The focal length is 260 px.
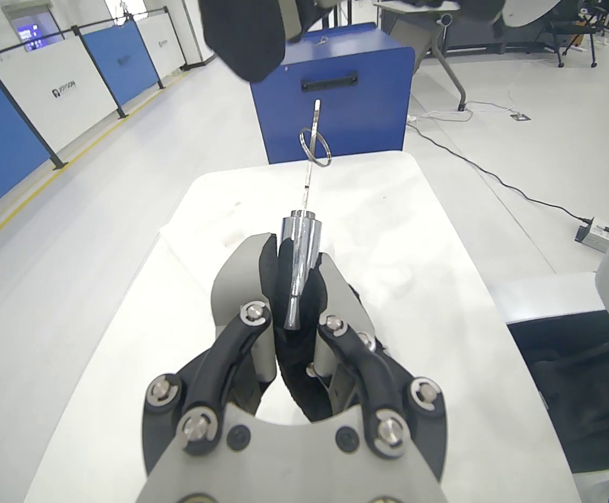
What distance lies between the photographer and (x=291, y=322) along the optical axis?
4.05 inches

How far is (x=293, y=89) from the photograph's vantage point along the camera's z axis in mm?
653

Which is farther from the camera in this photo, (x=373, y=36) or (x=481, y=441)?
(x=373, y=36)

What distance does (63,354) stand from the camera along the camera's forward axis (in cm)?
105.9

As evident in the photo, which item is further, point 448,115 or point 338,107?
point 448,115

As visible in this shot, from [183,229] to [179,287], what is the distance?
0.480ft

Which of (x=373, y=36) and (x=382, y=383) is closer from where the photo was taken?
(x=382, y=383)

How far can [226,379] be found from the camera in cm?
7.3

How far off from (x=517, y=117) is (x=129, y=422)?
116.72 inches

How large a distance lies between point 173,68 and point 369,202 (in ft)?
18.881

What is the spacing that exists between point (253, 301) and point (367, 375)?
1.76 inches

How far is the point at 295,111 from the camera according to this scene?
691 mm

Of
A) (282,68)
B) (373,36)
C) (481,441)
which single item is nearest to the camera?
(481,441)

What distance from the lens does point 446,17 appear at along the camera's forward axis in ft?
5.702

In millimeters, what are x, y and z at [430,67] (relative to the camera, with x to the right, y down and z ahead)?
(1593, -2335, 3221)

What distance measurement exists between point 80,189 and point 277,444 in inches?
119.99

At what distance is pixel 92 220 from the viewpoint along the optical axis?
1.802 meters

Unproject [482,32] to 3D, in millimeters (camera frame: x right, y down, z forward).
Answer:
(2299, -2826, 3180)

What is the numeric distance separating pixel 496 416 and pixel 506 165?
1932 millimetres

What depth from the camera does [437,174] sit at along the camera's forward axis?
1.678 m

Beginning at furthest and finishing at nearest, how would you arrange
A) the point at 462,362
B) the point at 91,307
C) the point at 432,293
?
the point at 91,307
the point at 432,293
the point at 462,362

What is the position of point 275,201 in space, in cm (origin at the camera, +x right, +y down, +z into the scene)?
(-6.6, -11.5, 59.2)

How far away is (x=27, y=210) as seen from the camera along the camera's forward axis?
83.48 inches
